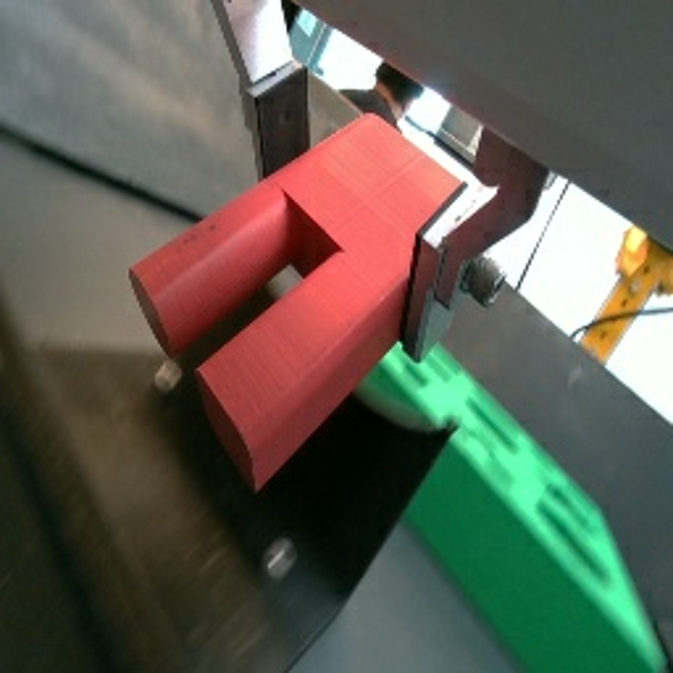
Prompt: The point at (148, 364) — depth?
Response: Roughly 7.1 inches

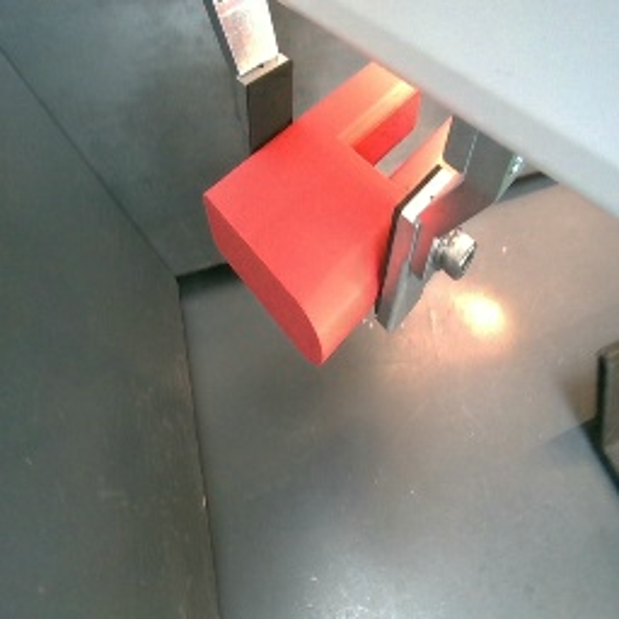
Prompt: The point at (35, 189) — depth?
Response: Roughly 6.9 inches

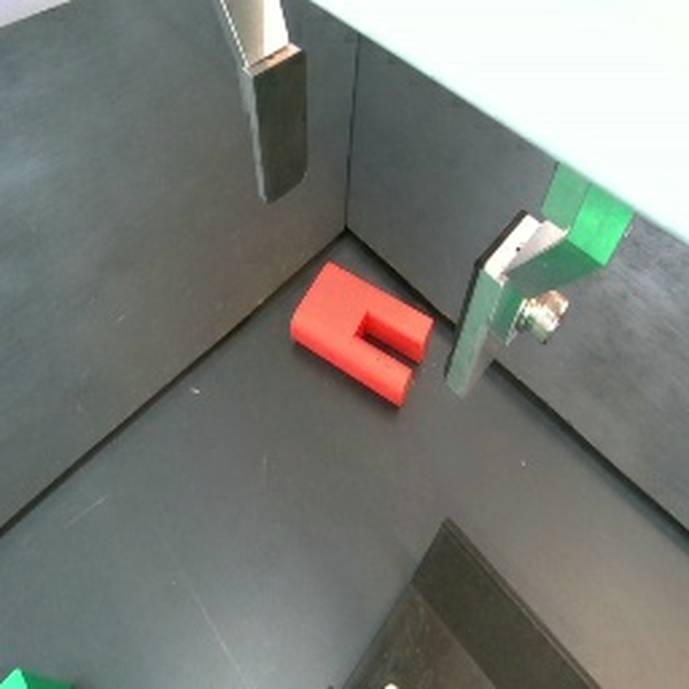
Prompt: The point at (195, 259) — depth?
Response: Roughly 13.3 inches

